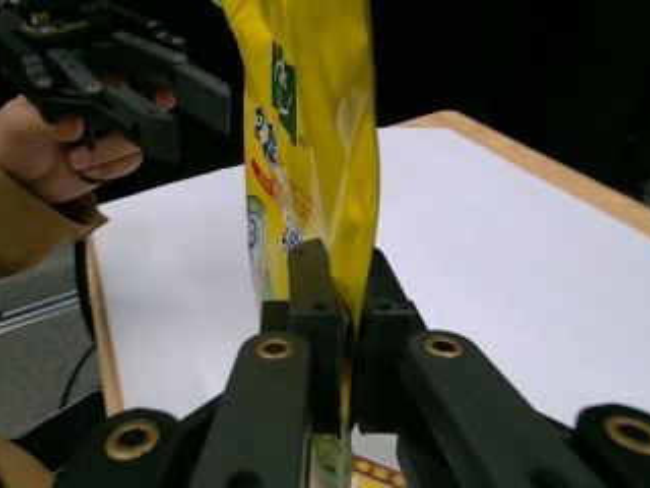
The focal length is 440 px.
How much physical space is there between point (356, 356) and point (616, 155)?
5.858ft

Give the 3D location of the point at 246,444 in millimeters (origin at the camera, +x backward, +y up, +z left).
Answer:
(-50, -23, 9)

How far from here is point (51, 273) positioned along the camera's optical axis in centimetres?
143.6

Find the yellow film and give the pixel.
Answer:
(311, 123)

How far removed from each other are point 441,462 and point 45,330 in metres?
1.47

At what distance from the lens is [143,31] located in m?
0.25

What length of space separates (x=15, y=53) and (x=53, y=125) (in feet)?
0.12

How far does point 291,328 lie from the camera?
0.253 feet

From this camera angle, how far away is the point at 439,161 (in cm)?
58.5

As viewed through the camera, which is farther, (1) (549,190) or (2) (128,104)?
(1) (549,190)

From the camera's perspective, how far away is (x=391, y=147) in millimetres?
618

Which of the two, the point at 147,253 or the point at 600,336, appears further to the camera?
the point at 147,253

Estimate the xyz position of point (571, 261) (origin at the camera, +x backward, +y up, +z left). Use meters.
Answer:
(-0.435, -0.016, -0.234)

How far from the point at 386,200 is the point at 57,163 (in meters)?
0.35

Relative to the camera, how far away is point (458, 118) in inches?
28.17

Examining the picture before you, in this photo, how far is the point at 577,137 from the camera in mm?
1548

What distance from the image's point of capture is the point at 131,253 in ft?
1.50

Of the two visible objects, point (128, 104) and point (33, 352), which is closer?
point (128, 104)
